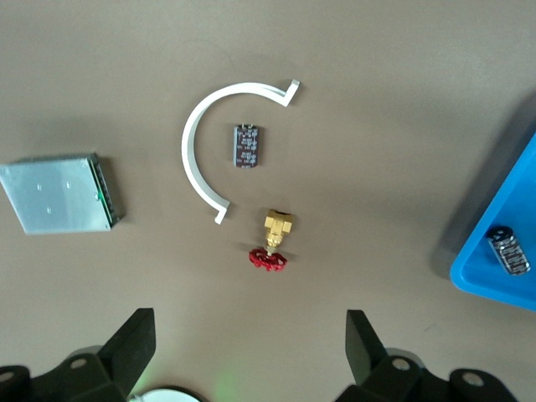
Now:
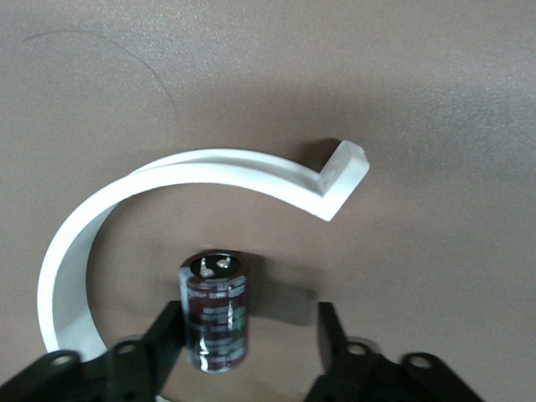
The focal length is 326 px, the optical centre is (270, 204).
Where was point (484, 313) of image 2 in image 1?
[353, 153]
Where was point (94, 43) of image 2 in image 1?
[206, 44]
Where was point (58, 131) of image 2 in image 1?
[190, 76]
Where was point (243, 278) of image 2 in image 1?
[257, 129]
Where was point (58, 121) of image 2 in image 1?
[190, 72]
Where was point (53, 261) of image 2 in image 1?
[190, 122]
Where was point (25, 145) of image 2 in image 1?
[177, 81]
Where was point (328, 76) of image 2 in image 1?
[288, 56]
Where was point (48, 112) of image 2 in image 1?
[187, 68]
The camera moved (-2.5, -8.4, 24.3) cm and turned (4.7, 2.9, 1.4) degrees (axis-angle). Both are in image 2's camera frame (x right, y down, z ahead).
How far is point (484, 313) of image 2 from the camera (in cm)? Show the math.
Match in image 1: (353, 153)
Lens distortion: small
Without the rotation = (353, 153) rotated by (-4.7, -2.9, -1.4) degrees = (334, 179)
Parallax in x = 334 - 484 = -150 px
Pixels from centre = 334 - 270 = 64 px
Depth = (focal length · move right - pixels from centre · move ahead) / parallax = (326 · (-2.5) - 64 · 24.3) / (-150) = (-815 - 1555.2) / (-150) = -2370.2 / (-150) = 15.8 cm
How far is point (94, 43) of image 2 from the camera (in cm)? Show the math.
Match in image 1: (206, 44)
Lens distortion: small
Without the rotation = (206, 44) rotated by (-4.7, -2.9, -1.4) degrees = (188, 76)
Parallax in x = 188 - 94 = 94 px
Pixels from centre = 188 - 270 = -82 px
Depth = (focal length · move right - pixels from centre · move ahead) / parallax = (326 · (-2.5) - (-82) · 24.3) / 94 = (-815 - (-1992.6)) / 94 = 1177.6 / 94 = 12.5 cm
